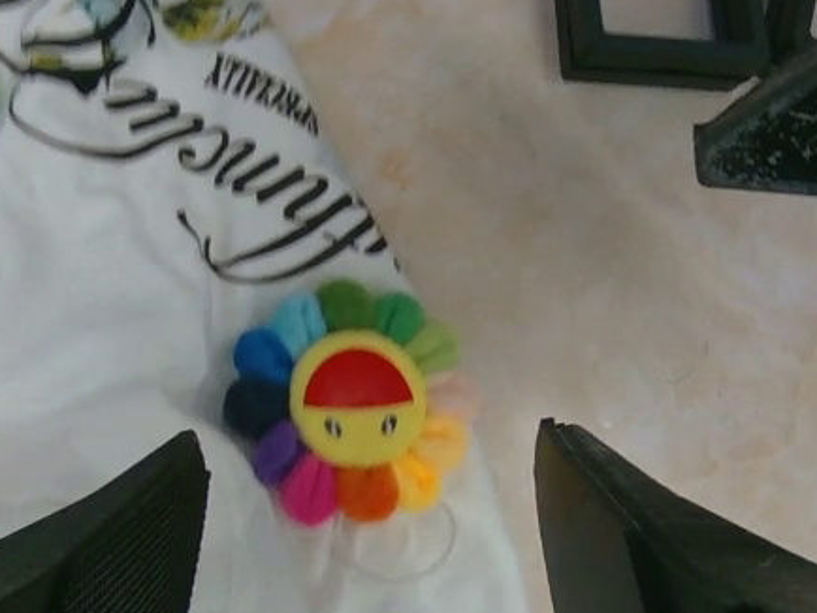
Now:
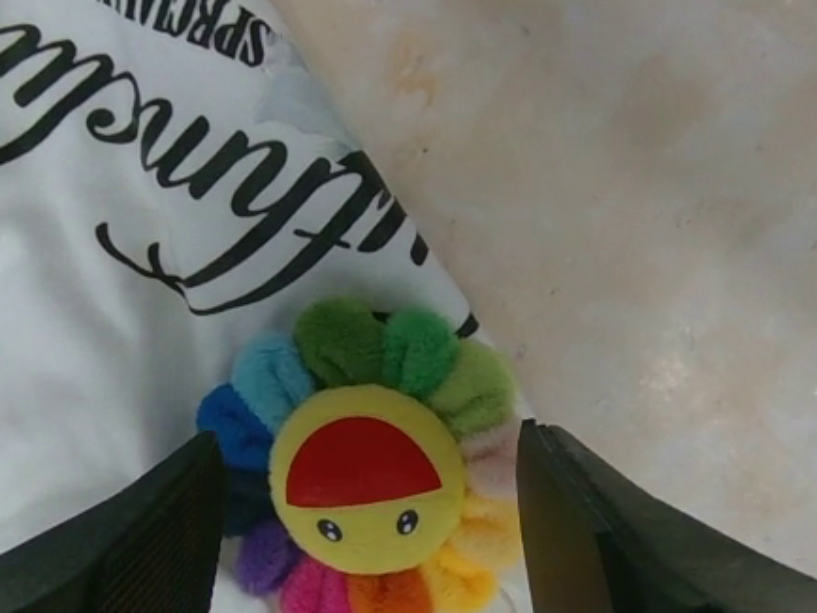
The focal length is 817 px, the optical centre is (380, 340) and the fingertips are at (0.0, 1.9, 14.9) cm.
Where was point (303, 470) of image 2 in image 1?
[319, 381]
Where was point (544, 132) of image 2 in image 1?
[468, 220]
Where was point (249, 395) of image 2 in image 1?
[281, 331]
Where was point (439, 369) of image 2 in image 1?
[414, 328]
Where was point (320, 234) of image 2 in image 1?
[339, 240]
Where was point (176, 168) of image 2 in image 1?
[248, 181]
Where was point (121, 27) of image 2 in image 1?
[223, 100]
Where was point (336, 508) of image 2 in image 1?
[339, 410]
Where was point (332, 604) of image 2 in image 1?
[323, 494]
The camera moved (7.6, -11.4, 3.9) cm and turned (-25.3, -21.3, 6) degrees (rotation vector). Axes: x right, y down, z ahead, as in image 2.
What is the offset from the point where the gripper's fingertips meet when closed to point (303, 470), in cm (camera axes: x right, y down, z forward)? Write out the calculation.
Same point in image 1: (319, 381)
Lens distortion: small
Corrected for the turn = (319, 381) rotated by (25.3, 21.3, -6) degrees = (627, -19)
Disparity in y = -19 - 470 = -489 px
Pixels from centre = -19 - 340 = -359 px
Depth = (focal length * move down - pixels from centre * move ahead) / disparity = (817 * (-11.4) - (-359) * 3.9) / (-489) = (-9313.8 - (-1400.1)) / (-489) = -7913.7 / (-489) = 16.2 cm
Right of the camera = (x - centre x) * depth / focal length = (303 - 380) * 16.2 / 817 = -1.5 cm
Down from the camera = (y - centre y) * depth / focal length = (470 - 340) * 16.2 / 817 = 2.6 cm
Offset = (right, down, depth) - fingertips = (-1.5, 2.6, 16.2) - (0.0, 1.9, 14.9) = (-1.5, 0.7, 1.3) cm
Would the fingertips close on that exact spot? maybe
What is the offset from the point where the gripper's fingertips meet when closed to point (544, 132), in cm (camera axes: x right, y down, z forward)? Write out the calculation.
Same point in image 1: (468, 220)
Lens distortion: small
Corrected for the turn = (468, 220) rotated by (25.3, 21.3, -6) degrees = (824, -290)
Disparity in y = -290 - 132 = -422 px
Pixels from centre = -290 - 340 = -630 px
Depth = (focal length * move down - pixels from centre * move ahead) / disparity = (817 * (-11.4) - (-630) * 3.9) / (-422) = (-9313.8 - (-2457)) / (-422) = -6856.8 / (-422) = 16.2 cm
Right of the camera = (x - centre x) * depth / focal length = (544 - 380) * 16.2 / 817 = 3.3 cm
Down from the camera = (y - centre y) * depth / focal length = (132 - 340) * 16.2 / 817 = -4.1 cm
Offset = (right, down, depth) - fingertips = (3.3, -4.1, 16.2) - (0.0, 1.9, 14.9) = (3.3, -6.0, 1.3) cm
Would the fingertips close on that exact spot? no
